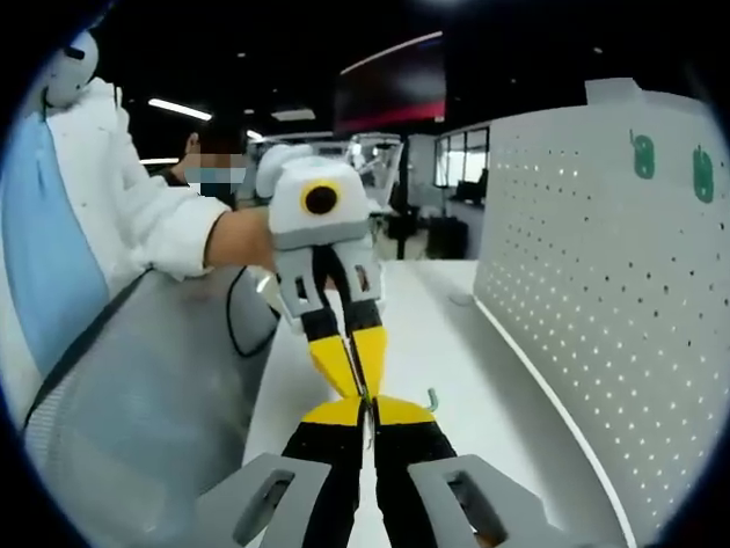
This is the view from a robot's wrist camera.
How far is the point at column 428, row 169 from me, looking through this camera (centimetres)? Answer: Roughly 491.0 centimetres.
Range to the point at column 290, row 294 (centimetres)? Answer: Maybe 16.4 centimetres.
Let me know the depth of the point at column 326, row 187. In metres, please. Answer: Roughly 0.157 metres from the viewpoint.
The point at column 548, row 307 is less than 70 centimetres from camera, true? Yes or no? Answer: Yes
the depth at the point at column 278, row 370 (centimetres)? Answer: The depth is 30.3 centimetres.
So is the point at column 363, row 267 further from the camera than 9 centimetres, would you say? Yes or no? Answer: Yes
